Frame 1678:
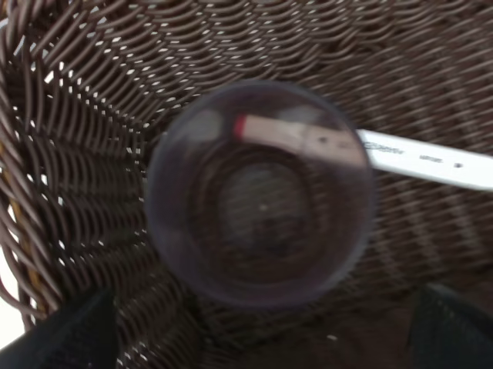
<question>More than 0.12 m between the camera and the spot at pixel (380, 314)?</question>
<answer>Yes.</answer>
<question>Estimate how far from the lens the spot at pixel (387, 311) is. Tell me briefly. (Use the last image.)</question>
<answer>Maybe 0.222 m.</answer>
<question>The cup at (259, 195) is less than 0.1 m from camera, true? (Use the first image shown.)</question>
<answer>No.</answer>
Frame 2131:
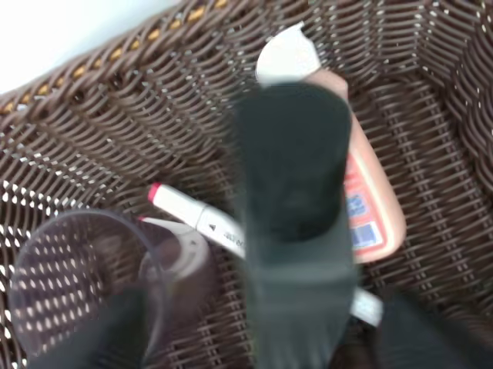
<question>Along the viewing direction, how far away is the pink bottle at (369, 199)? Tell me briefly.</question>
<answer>About 0.222 m.</answer>
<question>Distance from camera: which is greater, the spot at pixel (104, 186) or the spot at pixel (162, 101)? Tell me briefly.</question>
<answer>The spot at pixel (104, 186) is further.</answer>
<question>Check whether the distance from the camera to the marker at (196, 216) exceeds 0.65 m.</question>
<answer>No.</answer>
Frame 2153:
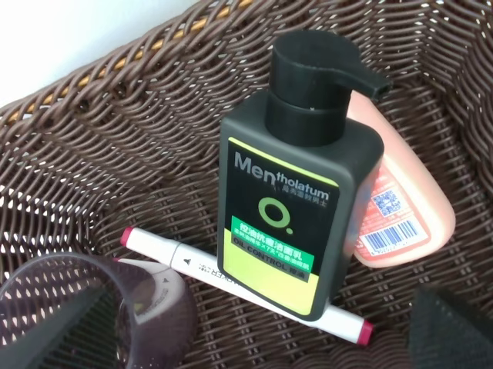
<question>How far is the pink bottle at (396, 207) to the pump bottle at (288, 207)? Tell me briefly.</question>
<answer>Looks like 0.054 m.</answer>
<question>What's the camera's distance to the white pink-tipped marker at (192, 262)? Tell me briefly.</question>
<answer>About 0.271 m.</answer>
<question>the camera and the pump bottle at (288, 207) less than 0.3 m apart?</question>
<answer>Yes.</answer>
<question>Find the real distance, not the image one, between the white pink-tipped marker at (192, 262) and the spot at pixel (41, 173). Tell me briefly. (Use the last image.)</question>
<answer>0.100 m</answer>
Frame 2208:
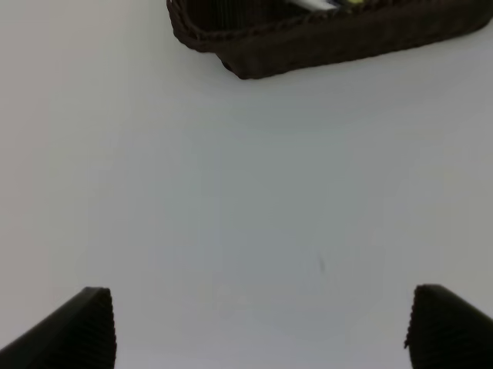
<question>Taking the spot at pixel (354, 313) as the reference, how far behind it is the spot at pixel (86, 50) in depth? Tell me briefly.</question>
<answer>0.094 m more distance.</answer>
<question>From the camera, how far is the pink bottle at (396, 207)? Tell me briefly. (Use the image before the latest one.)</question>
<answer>Roughly 0.216 m.</answer>
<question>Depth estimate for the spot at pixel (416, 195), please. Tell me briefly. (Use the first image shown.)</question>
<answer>That's 0.236 m.</answer>
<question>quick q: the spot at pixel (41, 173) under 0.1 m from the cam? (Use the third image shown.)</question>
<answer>No.</answer>
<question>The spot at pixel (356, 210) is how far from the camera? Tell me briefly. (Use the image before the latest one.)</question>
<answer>Close to 0.191 m.</answer>
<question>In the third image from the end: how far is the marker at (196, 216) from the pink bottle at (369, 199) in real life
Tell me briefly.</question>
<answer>They're about 0.103 m apart.</answer>
